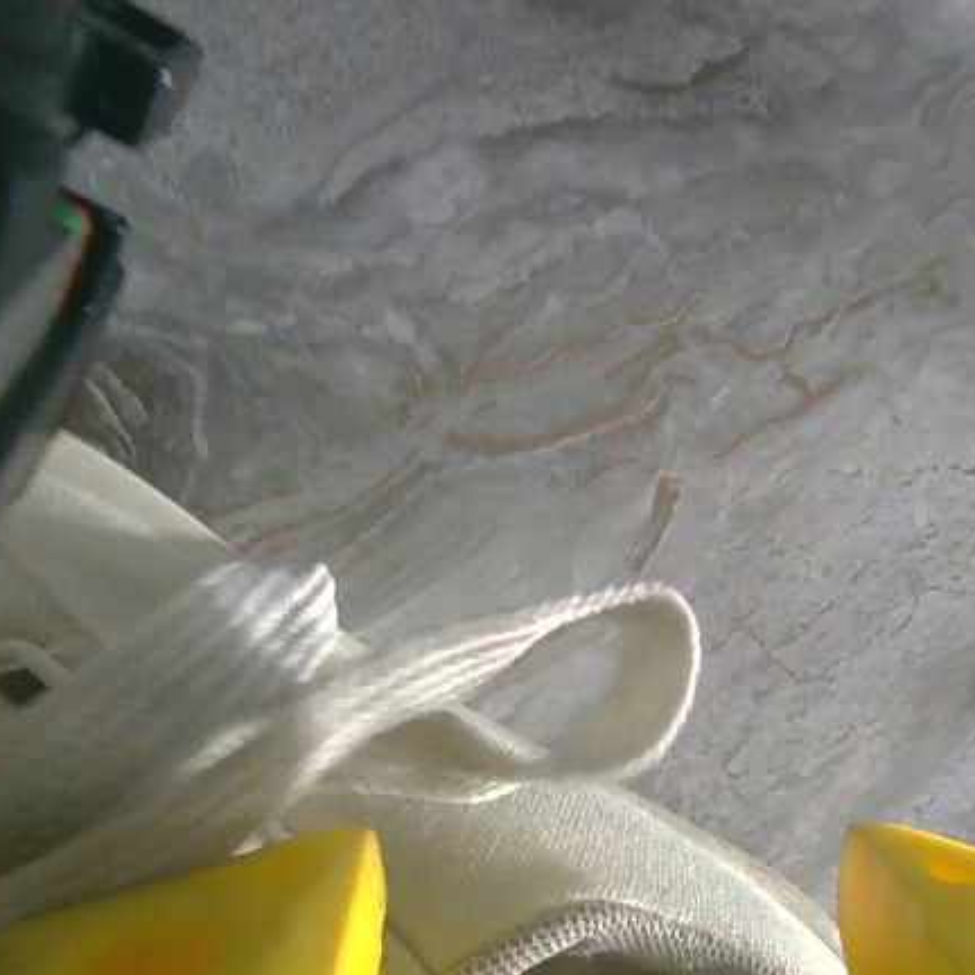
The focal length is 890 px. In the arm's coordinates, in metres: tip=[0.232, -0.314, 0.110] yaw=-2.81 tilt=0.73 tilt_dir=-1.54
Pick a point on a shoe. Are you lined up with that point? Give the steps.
Shoe: pixel (143, 705)
Going straight down, the gripper lands at: (573, 858)
Error right in the image ≈ -0.047 m
Error up in the image ≈ 0.017 m
Image right, in the arm's axes = (cos(yaw), sin(yaw)) = (cos(-2.81), sin(-2.81)) = (-0.946, -0.326)
Image up, in the arm's axes = (-sin(yaw), cos(yaw)) = (0.326, -0.946)
Move = error right * image right + error up * image up = -0.047 * (-0.946, -0.326) + 0.017 * (0.326, -0.946) = (0.050, -0.001) m
Goal = tip + move = (0.232, -0.314) + (0.050, -0.001) = (0.282, -0.315) m
Length of the move = sqrt(0.050^2 + (-0.001)^2) = 0.050 m
Lined up (within 0.02 m)? 0.050 >= 0.02, so no
